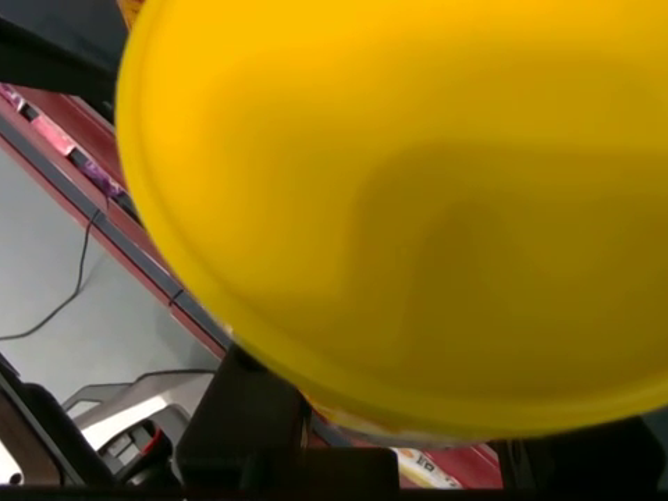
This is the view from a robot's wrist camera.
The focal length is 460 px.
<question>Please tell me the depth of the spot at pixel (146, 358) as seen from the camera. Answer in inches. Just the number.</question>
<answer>45.5</answer>
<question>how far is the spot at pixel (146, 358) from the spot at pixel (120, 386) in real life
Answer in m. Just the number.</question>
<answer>0.087</answer>
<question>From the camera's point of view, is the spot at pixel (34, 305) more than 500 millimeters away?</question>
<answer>yes</answer>
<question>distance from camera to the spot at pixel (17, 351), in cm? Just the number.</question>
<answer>118.3</answer>
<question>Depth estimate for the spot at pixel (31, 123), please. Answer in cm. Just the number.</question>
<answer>82.1</answer>
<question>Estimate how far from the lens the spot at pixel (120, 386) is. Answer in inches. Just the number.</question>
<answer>44.8</answer>
